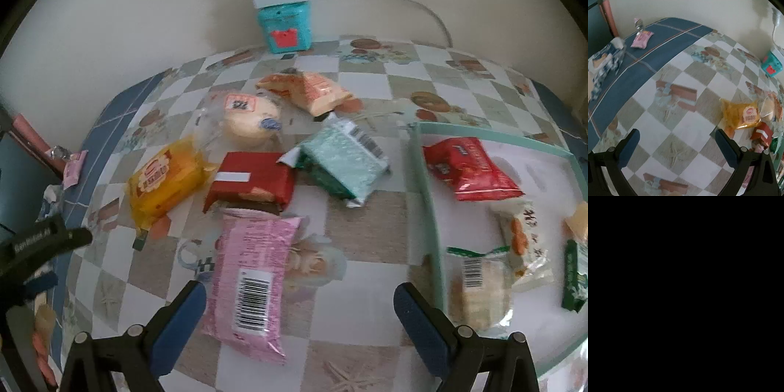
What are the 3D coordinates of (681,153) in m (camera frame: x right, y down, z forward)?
(-0.005, 0.101, 0.147)

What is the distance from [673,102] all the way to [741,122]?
0.14 meters

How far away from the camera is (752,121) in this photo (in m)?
0.14

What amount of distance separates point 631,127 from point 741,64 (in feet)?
1.17

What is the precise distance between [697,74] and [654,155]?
0.20 meters

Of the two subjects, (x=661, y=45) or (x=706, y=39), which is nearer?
(x=661, y=45)

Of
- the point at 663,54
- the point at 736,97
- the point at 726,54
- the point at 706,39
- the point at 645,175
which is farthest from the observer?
the point at 706,39

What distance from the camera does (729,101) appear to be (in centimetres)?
19.8

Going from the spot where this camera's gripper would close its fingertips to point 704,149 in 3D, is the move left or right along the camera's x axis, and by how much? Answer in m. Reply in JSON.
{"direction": "right", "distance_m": 0.049}

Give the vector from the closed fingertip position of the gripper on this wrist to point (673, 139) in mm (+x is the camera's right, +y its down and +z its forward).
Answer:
(-8, 33, 29)

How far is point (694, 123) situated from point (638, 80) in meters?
0.16

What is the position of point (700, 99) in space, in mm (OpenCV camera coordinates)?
(30, 3, 192)

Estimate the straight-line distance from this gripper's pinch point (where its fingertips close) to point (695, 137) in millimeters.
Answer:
57

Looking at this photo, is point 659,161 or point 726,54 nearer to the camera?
point 659,161

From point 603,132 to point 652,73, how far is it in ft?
0.61

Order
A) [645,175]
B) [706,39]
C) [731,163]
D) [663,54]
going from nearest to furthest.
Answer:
[731,163], [645,175], [663,54], [706,39]

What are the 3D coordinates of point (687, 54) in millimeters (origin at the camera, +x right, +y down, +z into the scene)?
(7, -124, 244)

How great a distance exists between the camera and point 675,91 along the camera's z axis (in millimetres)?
194

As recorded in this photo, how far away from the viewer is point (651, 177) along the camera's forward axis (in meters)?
0.12

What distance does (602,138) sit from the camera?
13.2 centimetres

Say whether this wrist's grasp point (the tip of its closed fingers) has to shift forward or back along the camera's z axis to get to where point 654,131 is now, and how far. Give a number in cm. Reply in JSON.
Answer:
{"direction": "forward", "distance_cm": 3.0}

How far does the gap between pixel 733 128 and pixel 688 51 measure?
0.23m

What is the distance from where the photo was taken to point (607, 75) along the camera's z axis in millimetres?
196

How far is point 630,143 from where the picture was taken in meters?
0.07

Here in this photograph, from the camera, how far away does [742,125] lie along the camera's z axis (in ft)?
0.45

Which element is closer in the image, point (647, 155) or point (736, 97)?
point (647, 155)

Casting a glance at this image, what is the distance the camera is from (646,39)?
9.36 inches
